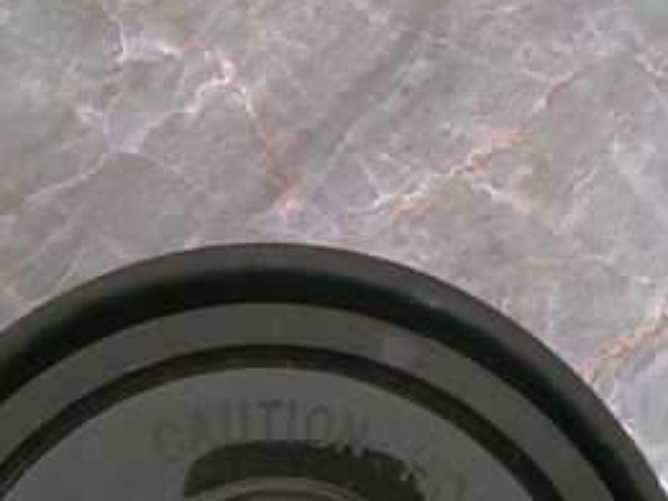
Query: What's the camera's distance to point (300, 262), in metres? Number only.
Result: 0.097
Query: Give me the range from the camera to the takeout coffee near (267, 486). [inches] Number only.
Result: 3.4
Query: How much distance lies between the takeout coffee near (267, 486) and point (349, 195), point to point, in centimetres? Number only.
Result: 15.3
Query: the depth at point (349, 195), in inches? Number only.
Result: 9.3
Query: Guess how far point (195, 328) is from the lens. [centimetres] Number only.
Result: 9.1
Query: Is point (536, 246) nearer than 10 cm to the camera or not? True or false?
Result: False.
